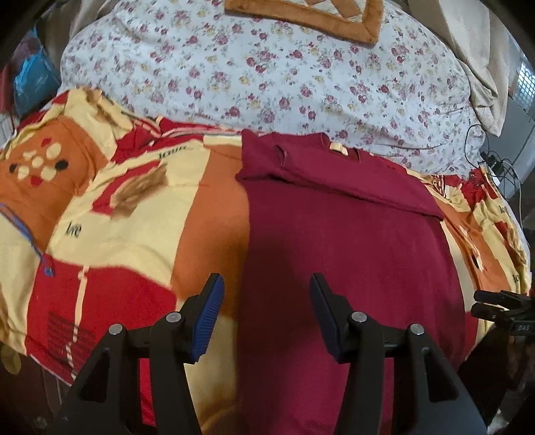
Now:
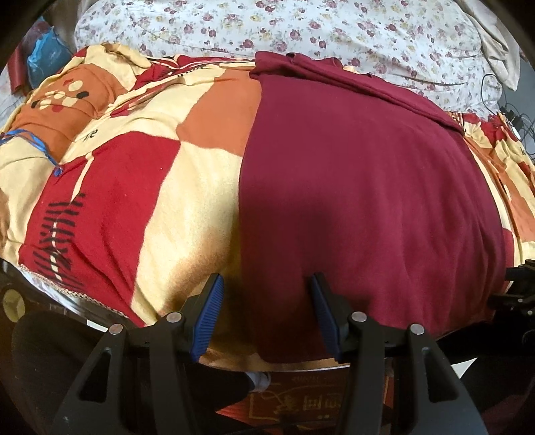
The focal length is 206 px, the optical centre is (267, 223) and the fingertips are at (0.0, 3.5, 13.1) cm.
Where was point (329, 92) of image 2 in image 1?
[315, 199]
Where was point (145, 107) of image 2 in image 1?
[131, 217]
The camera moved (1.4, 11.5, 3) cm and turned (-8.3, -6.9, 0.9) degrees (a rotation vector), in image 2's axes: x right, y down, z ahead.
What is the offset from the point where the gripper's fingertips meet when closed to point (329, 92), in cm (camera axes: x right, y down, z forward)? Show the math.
Match in image 1: (315, 199)
Lens distortion: too large to triangulate
Estimated depth ≈ 22.6 cm
Right of the camera ≈ 8.2 cm
Down from the camera ≈ -17.6 cm
Offset = (right, down, depth) − fingertips = (8.2, -17.6, 22.6) − (0.0, 3.5, 13.1) = (8.2, -21.1, 9.5) cm
Would the fingertips close on that exact spot? no
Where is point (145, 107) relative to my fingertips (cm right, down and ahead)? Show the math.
Match in image 1: (131, 217)
Lens distortion: too large to triangulate
Estimated depth ≈ 19.7 cm
Right of the camera ≈ -15.6 cm
Down from the camera ≈ -14.8 cm
Offset = (right, down, depth) − fingertips = (-15.6, -14.8, 19.7) − (0.0, 3.5, 13.1) = (-15.6, -18.3, 6.6) cm
Would the fingertips close on that exact spot? no
